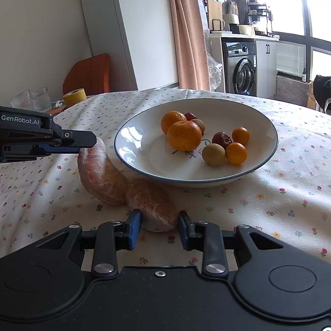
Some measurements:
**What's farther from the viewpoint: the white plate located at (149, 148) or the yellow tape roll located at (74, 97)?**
yellow tape roll

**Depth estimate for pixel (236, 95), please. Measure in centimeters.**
43

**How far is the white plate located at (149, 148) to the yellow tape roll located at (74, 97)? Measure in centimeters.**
45

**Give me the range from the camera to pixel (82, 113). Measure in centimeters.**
45

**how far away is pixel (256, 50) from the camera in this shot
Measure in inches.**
63

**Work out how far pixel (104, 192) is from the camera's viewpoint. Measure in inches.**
7

